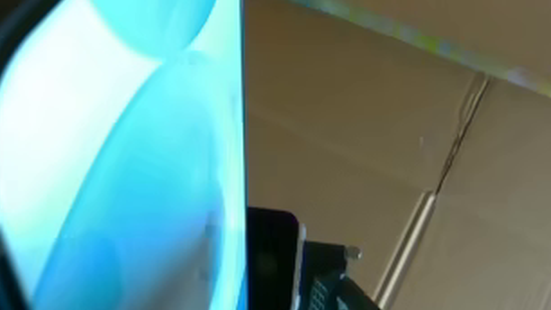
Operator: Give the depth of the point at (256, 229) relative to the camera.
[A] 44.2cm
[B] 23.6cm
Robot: B
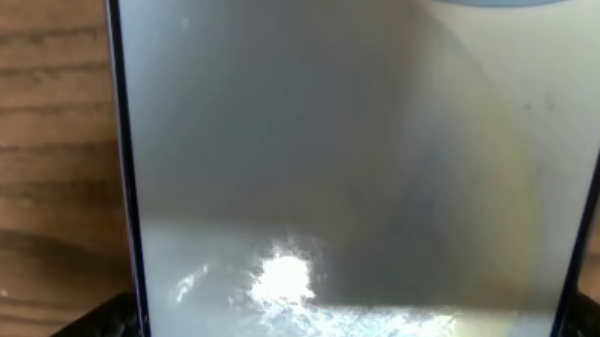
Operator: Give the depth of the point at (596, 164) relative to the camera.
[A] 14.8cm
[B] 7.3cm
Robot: B
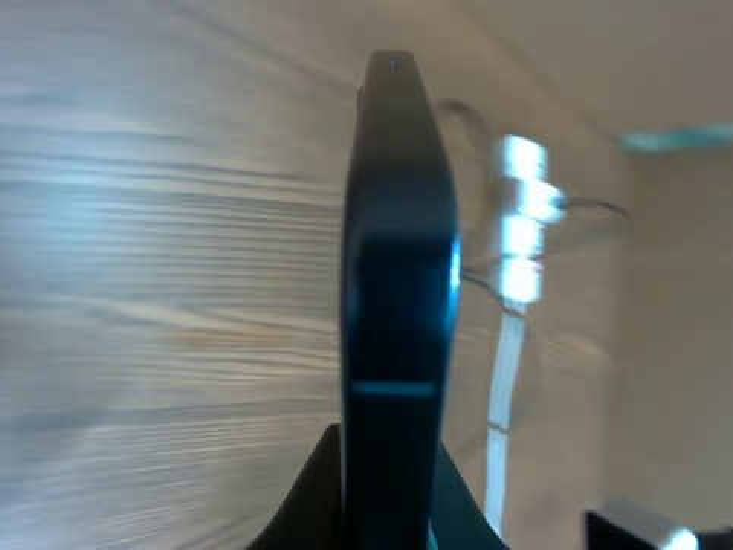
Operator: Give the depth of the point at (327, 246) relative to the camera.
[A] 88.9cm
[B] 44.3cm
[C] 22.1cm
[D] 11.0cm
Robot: B
